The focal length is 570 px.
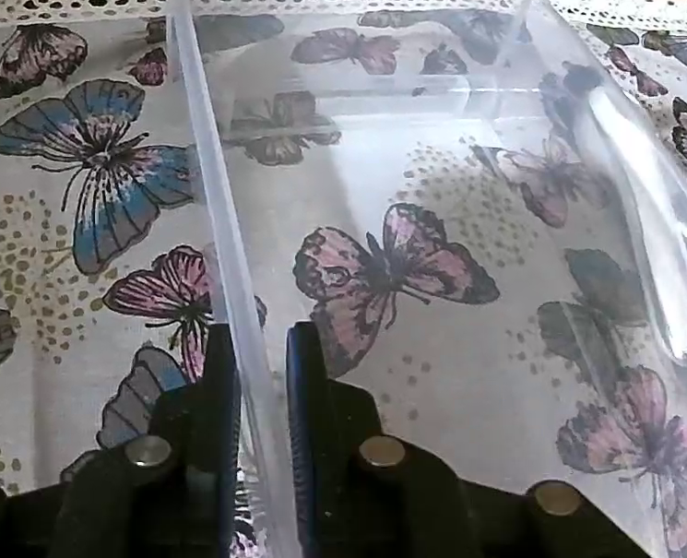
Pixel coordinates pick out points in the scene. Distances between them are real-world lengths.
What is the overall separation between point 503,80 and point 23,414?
0.812ft

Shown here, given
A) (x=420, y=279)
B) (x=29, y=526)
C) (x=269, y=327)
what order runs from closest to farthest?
1. (x=29, y=526)
2. (x=269, y=327)
3. (x=420, y=279)

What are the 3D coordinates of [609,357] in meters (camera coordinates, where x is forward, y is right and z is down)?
(0.216, 0.110, 0.035)

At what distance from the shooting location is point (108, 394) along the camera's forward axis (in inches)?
6.52

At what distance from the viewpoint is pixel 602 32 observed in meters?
0.36

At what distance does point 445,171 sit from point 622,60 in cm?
20.6

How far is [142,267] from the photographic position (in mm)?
192

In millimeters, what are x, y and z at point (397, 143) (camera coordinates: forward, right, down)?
(253, 26, -61)

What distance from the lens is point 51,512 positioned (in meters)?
0.07

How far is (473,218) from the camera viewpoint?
0.778 ft

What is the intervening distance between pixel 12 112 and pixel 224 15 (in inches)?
4.24

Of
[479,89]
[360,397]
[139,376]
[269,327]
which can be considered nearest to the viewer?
[360,397]

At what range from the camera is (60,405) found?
0.524 ft

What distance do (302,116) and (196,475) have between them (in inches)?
7.76

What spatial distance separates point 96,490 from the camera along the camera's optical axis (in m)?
0.07

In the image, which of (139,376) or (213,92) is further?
(213,92)

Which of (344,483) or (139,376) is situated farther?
(139,376)

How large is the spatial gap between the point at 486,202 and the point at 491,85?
0.206 feet

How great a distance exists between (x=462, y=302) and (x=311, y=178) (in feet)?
0.26

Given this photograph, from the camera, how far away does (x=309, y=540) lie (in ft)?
0.24

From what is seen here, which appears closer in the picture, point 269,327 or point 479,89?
point 269,327

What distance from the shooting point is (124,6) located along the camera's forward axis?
229 mm

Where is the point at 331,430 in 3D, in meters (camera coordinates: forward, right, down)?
(0.090, -0.001, 0.025)
